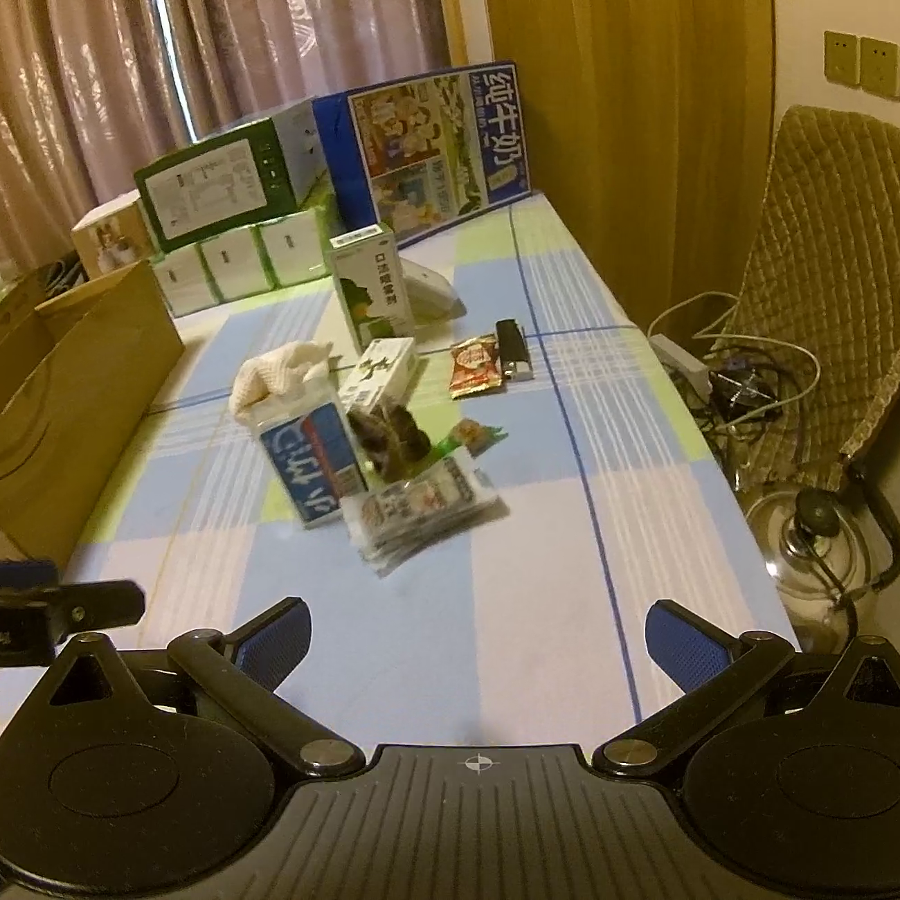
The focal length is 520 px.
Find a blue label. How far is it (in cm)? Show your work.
Pixel: (311, 454)
Endpoints: (282, 479), (352, 447)
Apparent size = sqrt((352 - 282)^2 + (479 - 447)^2) = 77 px
True size: about 4.7 cm
Distance from the camera = focal length * true size / apparent size = 520 * 4.7 / 77 = 31.7 cm
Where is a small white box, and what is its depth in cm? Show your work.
Pixel: (384, 370)
Endpoints: (347, 376), (414, 373)
Apparent size = sqrt((414 - 347)^2 + (376 - 373)^2) = 67 px
True size: about 5.5 cm
Distance from the camera = focal length * true size / apparent size = 520 * 5.5 / 67 = 42.7 cm
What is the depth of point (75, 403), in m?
0.357
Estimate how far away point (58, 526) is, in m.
0.330
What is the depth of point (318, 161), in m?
0.625
